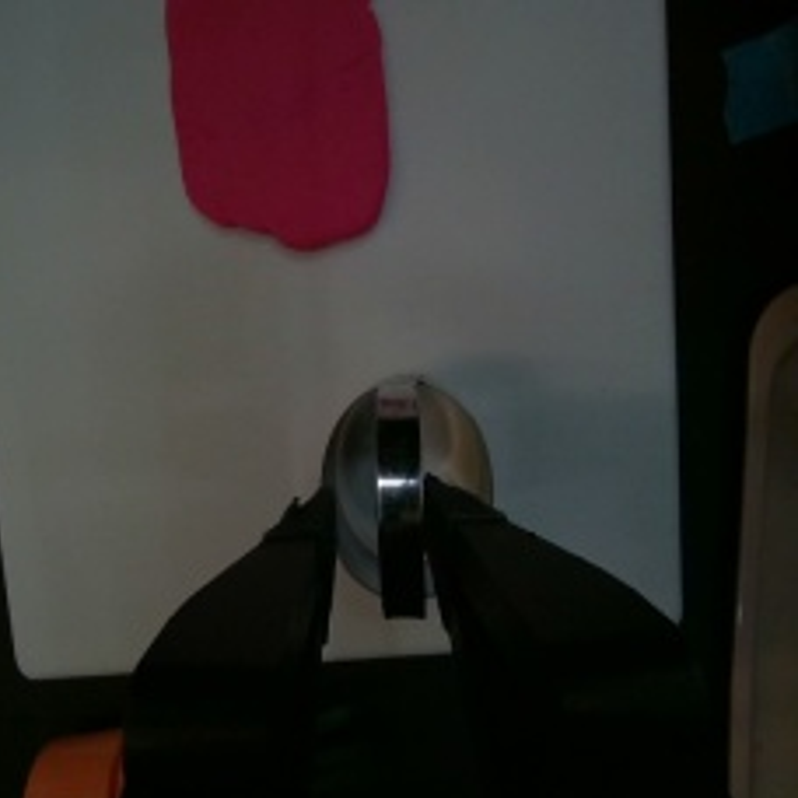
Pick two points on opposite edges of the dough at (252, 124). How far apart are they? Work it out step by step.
Real size ≈ 7.6 cm
Edges: (176, 129), (385, 117)
Apparent size = √((385 - 176)² + (129 - 117)²) = 209 px
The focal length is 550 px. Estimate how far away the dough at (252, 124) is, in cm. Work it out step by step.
Distance from the camera = focal length · real size / apparent size = 550 · 7.6 / 209 = 20.0 cm
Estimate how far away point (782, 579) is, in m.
0.204
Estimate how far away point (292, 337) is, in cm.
20.2
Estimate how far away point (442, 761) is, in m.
0.223
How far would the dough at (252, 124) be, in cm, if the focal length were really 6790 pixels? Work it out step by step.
Distance from the camera = focal length · real size / apparent size = 6790 · 7.6 / 209 = 246.9 cm
